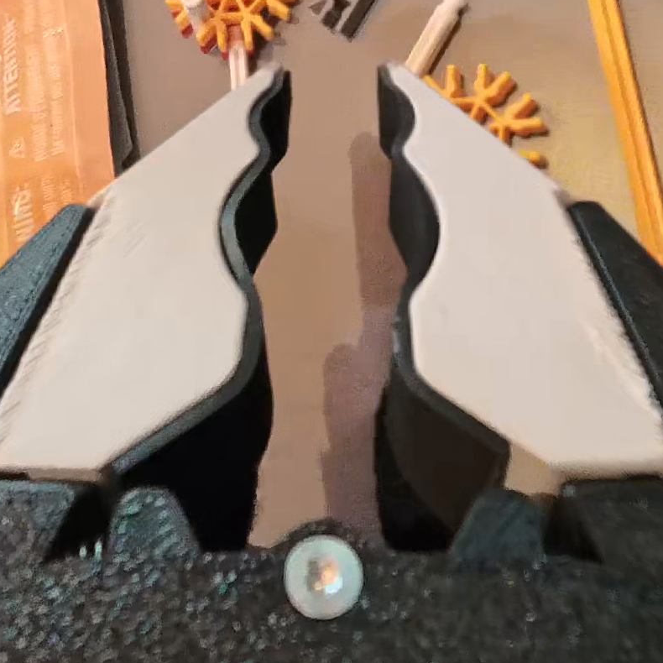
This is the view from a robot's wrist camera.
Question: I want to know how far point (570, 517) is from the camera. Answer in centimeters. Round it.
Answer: 7 cm

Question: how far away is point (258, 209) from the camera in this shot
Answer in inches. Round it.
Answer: 4 in

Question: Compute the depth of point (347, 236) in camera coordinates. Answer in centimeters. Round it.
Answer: 17 cm

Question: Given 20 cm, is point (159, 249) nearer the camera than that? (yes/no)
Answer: yes

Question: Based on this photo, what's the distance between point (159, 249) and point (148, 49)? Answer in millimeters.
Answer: 150 mm

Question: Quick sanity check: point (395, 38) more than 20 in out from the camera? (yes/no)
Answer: no

